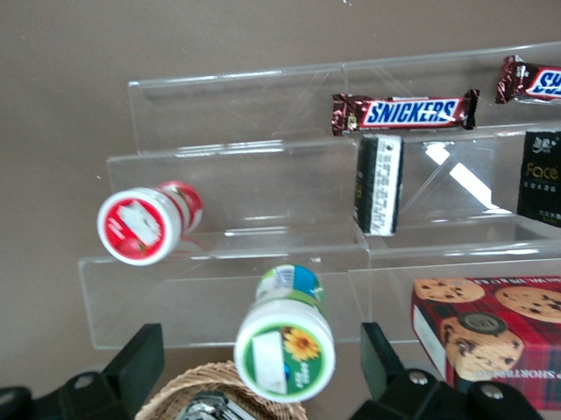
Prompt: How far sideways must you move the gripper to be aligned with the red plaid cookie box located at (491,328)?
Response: 12.5 centimeters right

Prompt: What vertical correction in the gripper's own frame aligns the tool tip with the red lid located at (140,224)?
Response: 3.3 centimeters up

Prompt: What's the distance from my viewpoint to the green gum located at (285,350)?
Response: about 18.0 centimeters

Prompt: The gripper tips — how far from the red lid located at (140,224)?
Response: about 13.1 centimeters

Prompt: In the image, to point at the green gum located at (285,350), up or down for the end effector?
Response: down

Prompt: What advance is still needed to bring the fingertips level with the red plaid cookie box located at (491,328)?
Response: about 3.1 centimeters

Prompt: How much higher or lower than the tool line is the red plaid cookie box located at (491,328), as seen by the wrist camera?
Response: 1.7 centimeters down

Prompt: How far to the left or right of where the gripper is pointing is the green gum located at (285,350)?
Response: 1.0 centimeters right

